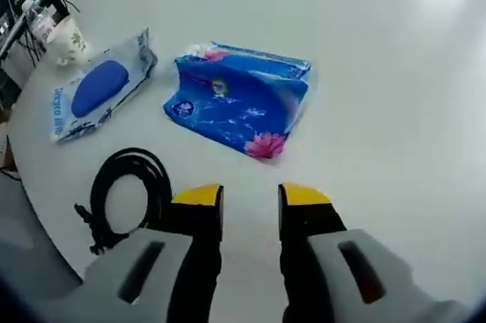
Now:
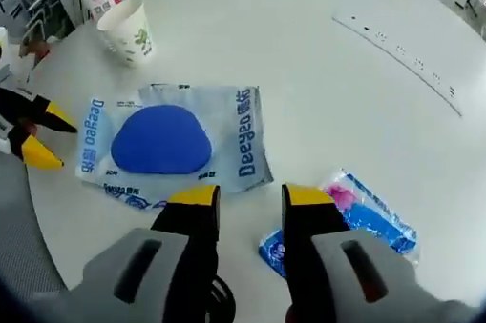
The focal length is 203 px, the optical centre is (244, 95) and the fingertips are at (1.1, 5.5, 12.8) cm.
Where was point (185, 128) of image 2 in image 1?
[111, 69]
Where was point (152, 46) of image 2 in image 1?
[85, 43]
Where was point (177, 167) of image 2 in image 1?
[109, 91]
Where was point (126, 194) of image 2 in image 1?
[83, 128]
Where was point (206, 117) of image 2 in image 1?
[122, 58]
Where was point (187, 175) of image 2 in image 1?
[117, 93]
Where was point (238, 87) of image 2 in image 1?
[137, 35]
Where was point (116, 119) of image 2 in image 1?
[71, 93]
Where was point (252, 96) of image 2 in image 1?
[144, 34]
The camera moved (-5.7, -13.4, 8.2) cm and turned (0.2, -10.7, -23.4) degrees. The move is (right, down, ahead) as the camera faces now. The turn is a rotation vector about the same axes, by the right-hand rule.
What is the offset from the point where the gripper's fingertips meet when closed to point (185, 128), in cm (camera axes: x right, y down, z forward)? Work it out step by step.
Match in image 1: (111, 69)
Lens distortion: too large to triangulate
Depth by eye ≈ 19.3 cm
Right of the camera ≈ -5.9 cm
Down from the camera ≈ 3.2 cm
Offset = (right, down, depth) − fingertips = (-5.9, 3.2, 19.3) − (1.1, 5.5, 12.8) = (-7.0, -2.3, 6.5) cm
Would the fingertips close on that exact spot? no
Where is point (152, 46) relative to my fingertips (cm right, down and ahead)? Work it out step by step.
Match in image 1: (85, 43)
Lens distortion: too large to triangulate
Depth by eye ≈ 26.6 cm
Right of the camera ≈ -13.4 cm
Down from the camera ≈ -7.2 cm
Offset = (right, down, depth) − fingertips = (-13.4, -7.2, 26.6) − (1.1, 5.5, 12.8) = (-14.5, -12.7, 13.8) cm
Would the fingertips close on that exact spot? no
